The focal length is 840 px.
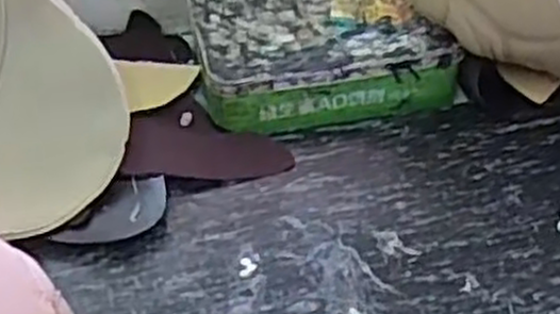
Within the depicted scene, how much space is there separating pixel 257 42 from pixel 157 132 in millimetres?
74

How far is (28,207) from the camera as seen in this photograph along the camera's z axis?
15.15 inches

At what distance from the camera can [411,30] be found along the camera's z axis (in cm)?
46.8

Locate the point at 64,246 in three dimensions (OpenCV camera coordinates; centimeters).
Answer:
(-9.8, 4.1, 38.8)

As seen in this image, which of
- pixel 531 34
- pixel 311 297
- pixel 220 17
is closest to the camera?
pixel 311 297

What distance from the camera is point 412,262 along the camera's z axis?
393 millimetres

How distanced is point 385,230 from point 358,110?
3.58 inches

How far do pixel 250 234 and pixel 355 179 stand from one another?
6.4cm

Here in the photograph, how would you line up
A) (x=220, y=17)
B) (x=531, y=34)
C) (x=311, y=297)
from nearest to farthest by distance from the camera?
1. (x=311, y=297)
2. (x=531, y=34)
3. (x=220, y=17)

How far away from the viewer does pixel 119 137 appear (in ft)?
1.341

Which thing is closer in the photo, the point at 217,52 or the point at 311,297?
the point at 311,297

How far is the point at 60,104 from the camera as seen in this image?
1.343 feet

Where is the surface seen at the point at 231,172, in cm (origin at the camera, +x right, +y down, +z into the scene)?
(-2.5, 0.8, 42.8)

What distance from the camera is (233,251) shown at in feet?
1.287

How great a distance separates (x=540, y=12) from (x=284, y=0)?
0.146m

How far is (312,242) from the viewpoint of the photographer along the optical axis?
1.308 ft

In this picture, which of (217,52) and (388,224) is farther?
(217,52)

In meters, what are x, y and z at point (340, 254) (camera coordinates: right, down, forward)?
(0.028, 0.046, 0.394)

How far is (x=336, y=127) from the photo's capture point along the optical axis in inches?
17.90

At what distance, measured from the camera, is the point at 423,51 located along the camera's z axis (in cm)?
45.7

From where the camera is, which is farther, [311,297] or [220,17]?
[220,17]

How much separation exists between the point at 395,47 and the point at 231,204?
0.129m

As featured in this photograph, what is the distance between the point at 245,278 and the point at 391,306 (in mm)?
67
